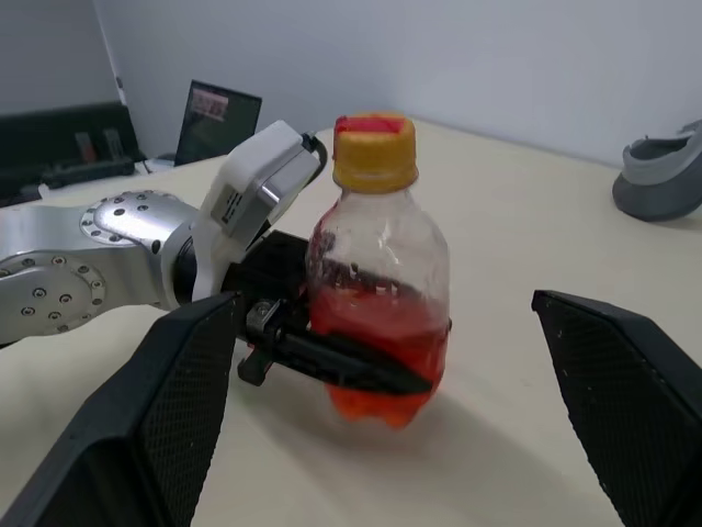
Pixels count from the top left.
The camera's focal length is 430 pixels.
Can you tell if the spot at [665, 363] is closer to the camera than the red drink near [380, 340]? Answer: Yes
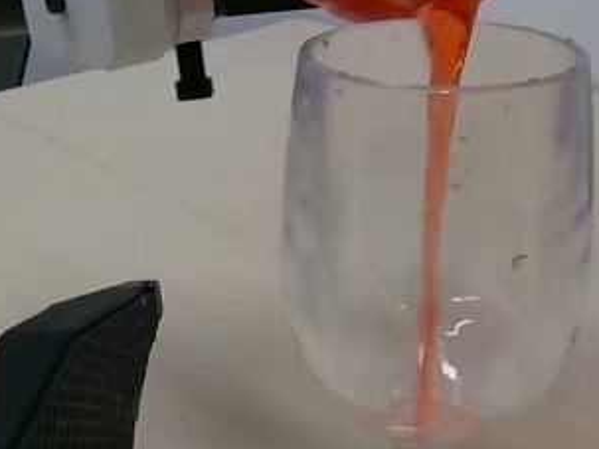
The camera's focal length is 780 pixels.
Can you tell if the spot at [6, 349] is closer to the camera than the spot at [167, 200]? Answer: Yes
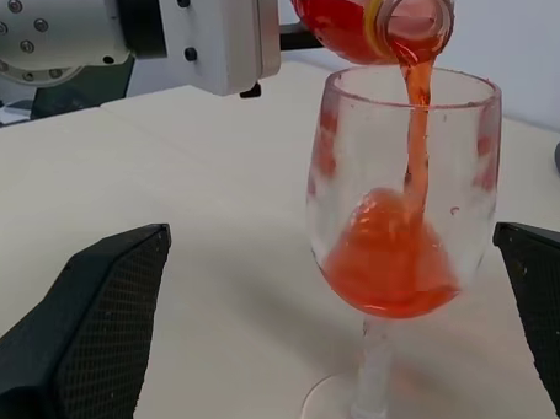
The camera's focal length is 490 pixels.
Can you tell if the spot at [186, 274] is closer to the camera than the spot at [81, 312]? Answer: No
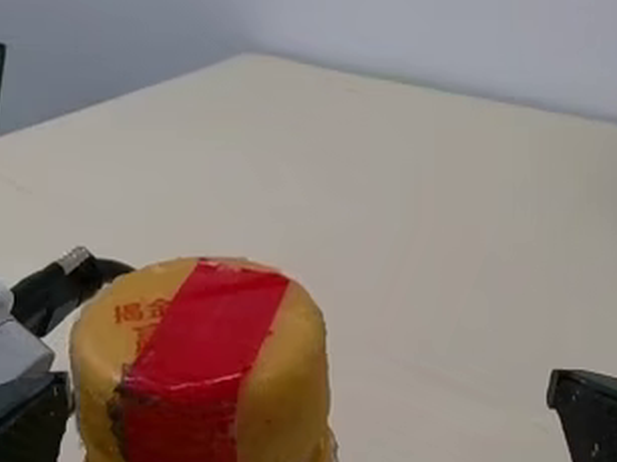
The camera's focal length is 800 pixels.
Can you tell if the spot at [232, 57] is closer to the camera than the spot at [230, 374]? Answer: No
